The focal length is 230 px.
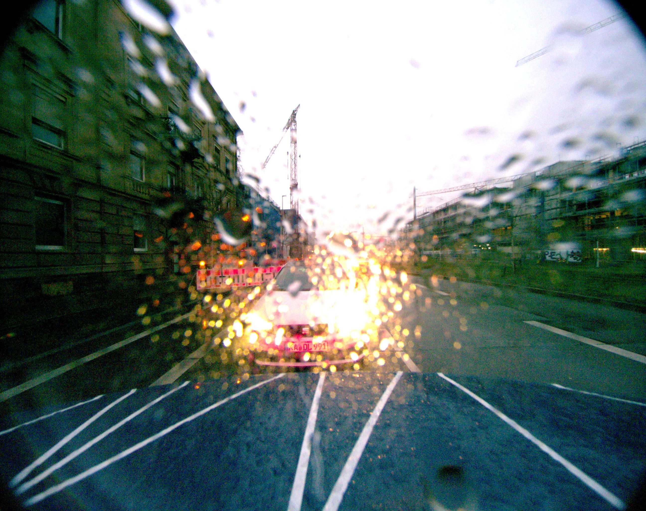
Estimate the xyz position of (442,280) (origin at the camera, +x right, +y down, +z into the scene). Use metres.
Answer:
(6.52, 1.21, 12.53)

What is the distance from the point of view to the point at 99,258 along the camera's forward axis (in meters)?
9.44

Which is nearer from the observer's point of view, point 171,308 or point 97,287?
point 171,308

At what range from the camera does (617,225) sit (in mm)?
35505

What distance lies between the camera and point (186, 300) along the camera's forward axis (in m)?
9.80

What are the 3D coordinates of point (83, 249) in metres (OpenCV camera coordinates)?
(-9.39, -0.34, 8.83)

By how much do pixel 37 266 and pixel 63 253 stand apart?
3.41 ft

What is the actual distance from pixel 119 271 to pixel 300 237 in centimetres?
2666

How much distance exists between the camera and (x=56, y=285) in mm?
7957

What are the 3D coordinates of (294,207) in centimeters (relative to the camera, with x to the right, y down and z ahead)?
(-508, -856, 3841)

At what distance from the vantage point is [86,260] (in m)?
8.95

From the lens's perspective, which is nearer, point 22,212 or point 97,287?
point 22,212

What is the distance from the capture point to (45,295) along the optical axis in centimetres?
761

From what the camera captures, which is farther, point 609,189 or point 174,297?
point 609,189

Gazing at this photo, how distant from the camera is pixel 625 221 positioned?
3416 centimetres

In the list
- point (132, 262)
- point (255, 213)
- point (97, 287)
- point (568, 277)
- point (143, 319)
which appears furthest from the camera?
point (255, 213)

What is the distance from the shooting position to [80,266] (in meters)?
8.72

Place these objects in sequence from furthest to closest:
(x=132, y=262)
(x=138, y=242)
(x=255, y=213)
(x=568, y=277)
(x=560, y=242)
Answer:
(x=560, y=242)
(x=255, y=213)
(x=568, y=277)
(x=138, y=242)
(x=132, y=262)

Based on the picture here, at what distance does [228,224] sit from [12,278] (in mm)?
15480

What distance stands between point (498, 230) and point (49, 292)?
81412 millimetres

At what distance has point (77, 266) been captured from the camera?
8.60m

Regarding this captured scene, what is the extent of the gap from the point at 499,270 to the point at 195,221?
2505 cm

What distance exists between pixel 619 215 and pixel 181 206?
65.4 metres
